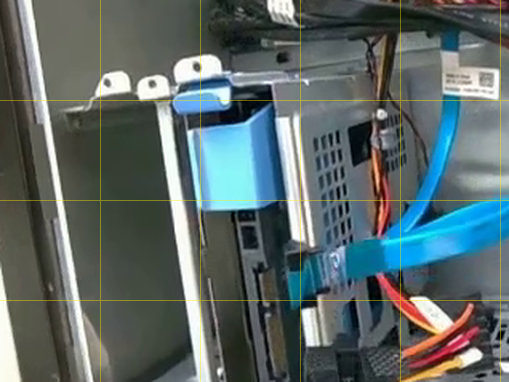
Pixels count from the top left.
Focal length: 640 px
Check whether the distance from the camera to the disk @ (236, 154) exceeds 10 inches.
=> Nope.
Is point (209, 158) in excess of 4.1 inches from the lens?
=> Yep.
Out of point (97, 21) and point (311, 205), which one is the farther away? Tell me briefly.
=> It's point (97, 21).
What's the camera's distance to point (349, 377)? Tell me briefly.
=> The camera is 5.8 inches from point (349, 377).
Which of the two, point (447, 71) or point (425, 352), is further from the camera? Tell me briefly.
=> Point (447, 71) is the farther one.
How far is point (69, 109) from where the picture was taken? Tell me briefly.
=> Its depth is about 8.8 inches.
